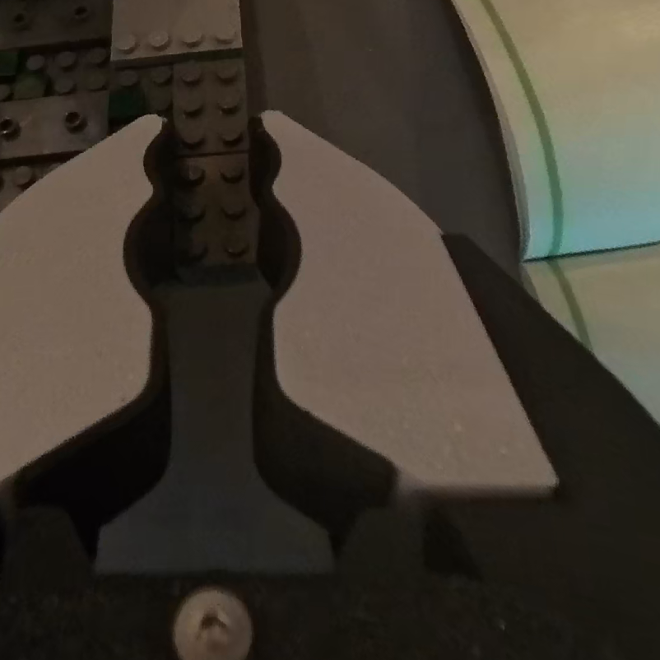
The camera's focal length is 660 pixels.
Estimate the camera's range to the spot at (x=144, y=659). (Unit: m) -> Approximately 0.05 m
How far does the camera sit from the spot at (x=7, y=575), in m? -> Approximately 0.06 m
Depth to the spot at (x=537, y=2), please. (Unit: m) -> Approximately 0.17 m
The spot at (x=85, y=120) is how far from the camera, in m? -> Approximately 0.14 m
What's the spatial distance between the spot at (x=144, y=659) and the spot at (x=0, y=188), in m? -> Approximately 0.12 m
